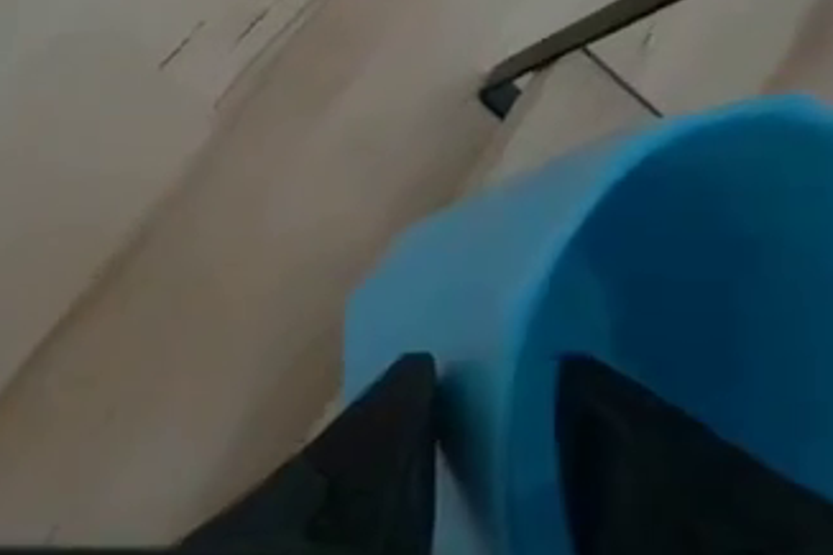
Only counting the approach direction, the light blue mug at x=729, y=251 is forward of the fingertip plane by 3.8 centimeters.
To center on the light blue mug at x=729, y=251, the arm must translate right.
